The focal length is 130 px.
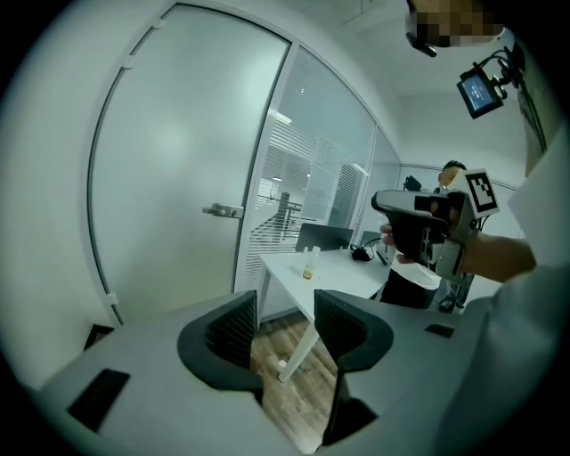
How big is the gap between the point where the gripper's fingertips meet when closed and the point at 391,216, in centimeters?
17.9

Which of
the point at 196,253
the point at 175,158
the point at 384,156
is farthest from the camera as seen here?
the point at 384,156

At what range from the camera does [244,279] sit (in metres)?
0.892

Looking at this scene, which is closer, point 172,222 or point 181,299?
point 172,222

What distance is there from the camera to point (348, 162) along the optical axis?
3.634ft

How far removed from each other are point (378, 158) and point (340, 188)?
0.860 meters

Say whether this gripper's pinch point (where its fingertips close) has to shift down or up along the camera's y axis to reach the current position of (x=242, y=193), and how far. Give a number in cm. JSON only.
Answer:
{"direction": "up", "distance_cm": 24.3}

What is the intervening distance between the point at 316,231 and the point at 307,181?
1.307ft

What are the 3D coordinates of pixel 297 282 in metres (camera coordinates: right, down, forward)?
(0.065, 0.285, 0.660)

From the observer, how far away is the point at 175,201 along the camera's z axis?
0.553 metres

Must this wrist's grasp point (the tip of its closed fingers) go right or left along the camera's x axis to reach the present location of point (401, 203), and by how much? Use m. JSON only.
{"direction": "right", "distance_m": 0.147}

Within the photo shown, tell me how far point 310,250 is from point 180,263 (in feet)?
3.055

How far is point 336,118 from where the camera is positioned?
88.8 cm

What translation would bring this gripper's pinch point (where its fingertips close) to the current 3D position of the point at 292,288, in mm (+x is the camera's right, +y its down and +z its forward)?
(27, 236, 498)

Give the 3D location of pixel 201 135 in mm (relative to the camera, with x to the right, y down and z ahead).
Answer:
(-404, -444, 518)

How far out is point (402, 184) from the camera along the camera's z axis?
6.192ft

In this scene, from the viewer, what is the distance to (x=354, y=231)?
1.458 metres

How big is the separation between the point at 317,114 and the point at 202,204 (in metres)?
0.978

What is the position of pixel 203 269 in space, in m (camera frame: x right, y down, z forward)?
(-0.498, 0.258, 0.731)

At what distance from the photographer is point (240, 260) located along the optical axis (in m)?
0.822

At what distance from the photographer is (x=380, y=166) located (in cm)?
143.2

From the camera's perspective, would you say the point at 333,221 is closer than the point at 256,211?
No

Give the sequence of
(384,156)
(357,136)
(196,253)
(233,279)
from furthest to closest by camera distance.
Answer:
(384,156) → (357,136) → (233,279) → (196,253)

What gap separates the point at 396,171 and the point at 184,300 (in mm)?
3106

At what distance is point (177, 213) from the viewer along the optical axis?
1.880 feet

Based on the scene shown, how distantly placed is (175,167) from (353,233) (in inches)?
65.74

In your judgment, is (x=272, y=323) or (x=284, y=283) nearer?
(x=284, y=283)
